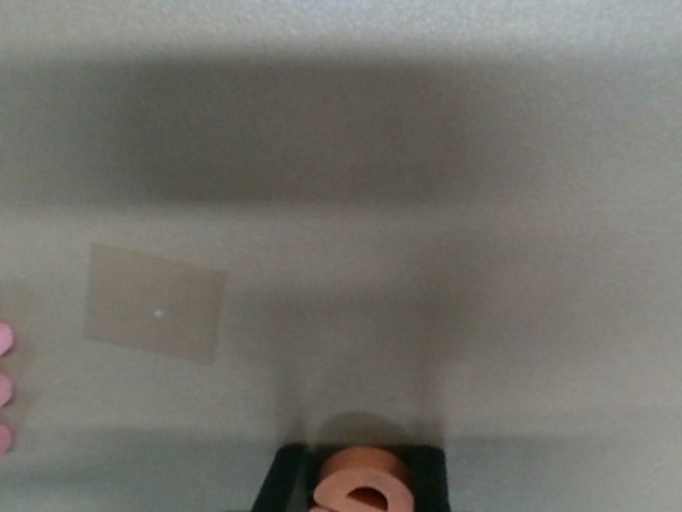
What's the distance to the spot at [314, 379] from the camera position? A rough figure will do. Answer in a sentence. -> It's roughly 151 mm from the lens.
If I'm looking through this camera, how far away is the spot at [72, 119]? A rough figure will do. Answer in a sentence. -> The spot at [72, 119] sits about 137 mm away.
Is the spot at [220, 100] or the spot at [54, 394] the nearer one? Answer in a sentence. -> The spot at [220, 100] is closer.
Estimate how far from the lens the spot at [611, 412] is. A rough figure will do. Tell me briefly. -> 147 mm.
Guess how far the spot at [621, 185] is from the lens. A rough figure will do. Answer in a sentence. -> The depth is 130 mm.
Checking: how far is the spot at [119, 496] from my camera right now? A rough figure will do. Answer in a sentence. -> The camera is 167 mm from the spot at [119, 496].
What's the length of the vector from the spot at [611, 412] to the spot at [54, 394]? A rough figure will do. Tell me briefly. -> 132 mm or so.
